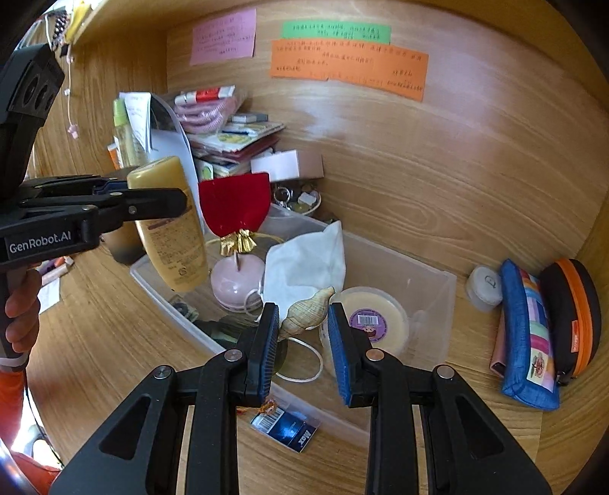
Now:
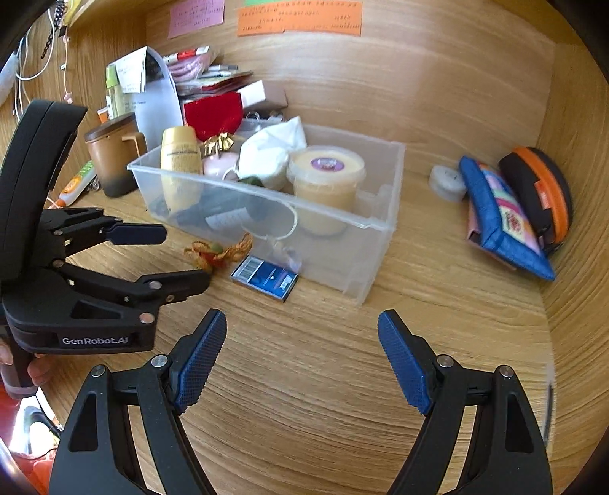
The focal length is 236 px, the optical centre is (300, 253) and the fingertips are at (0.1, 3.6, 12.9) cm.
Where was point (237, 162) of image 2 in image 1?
[262, 280]
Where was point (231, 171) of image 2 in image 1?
[254, 293]
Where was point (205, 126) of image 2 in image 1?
[222, 218]
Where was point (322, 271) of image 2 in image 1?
[340, 427]
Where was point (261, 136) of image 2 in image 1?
[292, 252]
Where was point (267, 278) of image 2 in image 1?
[287, 432]
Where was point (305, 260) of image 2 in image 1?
[326, 418]
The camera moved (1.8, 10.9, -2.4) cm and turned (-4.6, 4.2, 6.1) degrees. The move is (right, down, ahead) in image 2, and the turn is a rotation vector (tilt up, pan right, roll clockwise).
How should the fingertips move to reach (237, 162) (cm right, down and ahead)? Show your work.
Match in image 1: (262, 280)
Lens distortion: too large to triangulate
Depth ≈ 24.6 cm
Right of the camera ≈ -7.1 cm
Down from the camera ≈ -10.3 cm
From the fingertips = (right, down, depth) - fingertips = (-7.1, -10.3, 24.6) - (0.1, 3.6, 12.9) = (-7.2, -13.9, 11.7) cm
Is that point where the fingertips would close? no
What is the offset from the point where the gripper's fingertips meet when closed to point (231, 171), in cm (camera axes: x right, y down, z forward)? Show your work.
Match in image 1: (254, 293)
Lens distortion: small
Corrected for the turn = (254, 293) rotated by (4.6, -4.2, -6.1) degrees = (240, 280)
Parallax in y = 280 - 171 = 109 px
Pixels from centre = 280 - 253 = 27 px
Depth = (focal length · move down - pixels from centre · move ahead) / parallax = (236 · 10.9 - 27 · (-2.4)) / 109 = (2572.4 - (-64.8)) / 109 = 2637.2 / 109 = 24.2 cm
Right of the camera ≈ -7.7 cm
Down from the camera ≈ -9.0 cm
From the fingertips = (right, down, depth) - fingertips = (-7.7, -9.0, 24.2) - (0.1, 3.6, 12.9) = (-7.8, -12.6, 11.3) cm
Is that point where the fingertips would close? no
